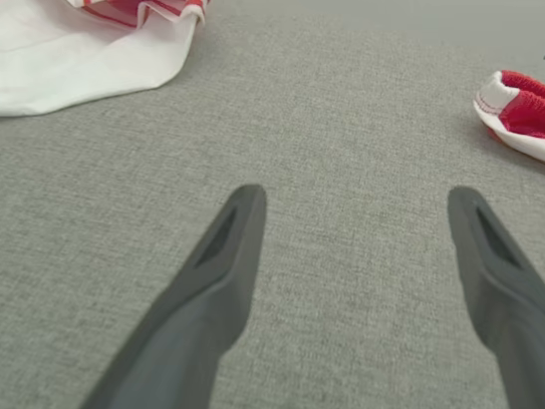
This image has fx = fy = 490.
1. Estimate depth: the spot at pixel (107, 406). Measure in centimetres. Reply in plain English.
I'd estimate 6.8 centimeters.
2. How far back from the lens is the spot at pixel (70, 188) (centimetres)? Reply in plain English.
The depth is 21.1 centimeters.
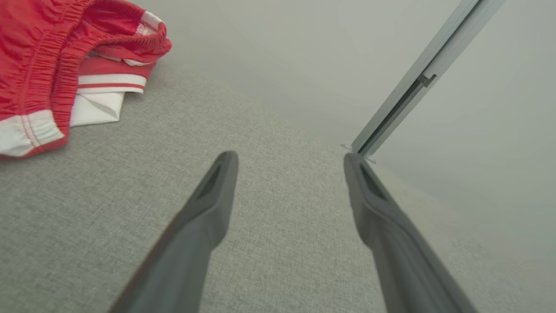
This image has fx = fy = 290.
3. Estimate depth: the spot at pixel (298, 296). Measure in centimetres. Reply in plain English.
I'd estimate 21.0 centimeters.
4. How far back from the lens is the spot at pixel (355, 17) (centimetres)? Reply in plain English.
The depth is 58.8 centimeters.
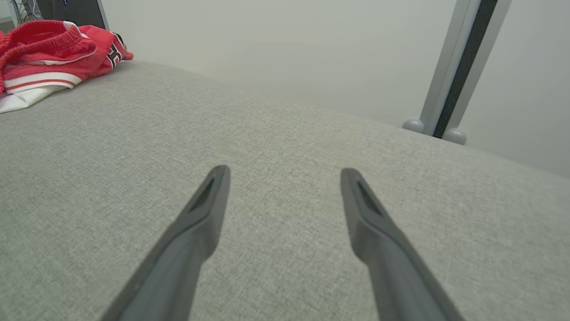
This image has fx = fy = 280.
5. Estimate depth: the spot at pixel (39, 104). Measure in centimetres. Reply in plain English.
I'd estimate 31.4 centimeters.
6. How far back from the lens is the spot at pixel (224, 7) (centimetres)? Reply in plain English.
The depth is 65.8 centimeters.
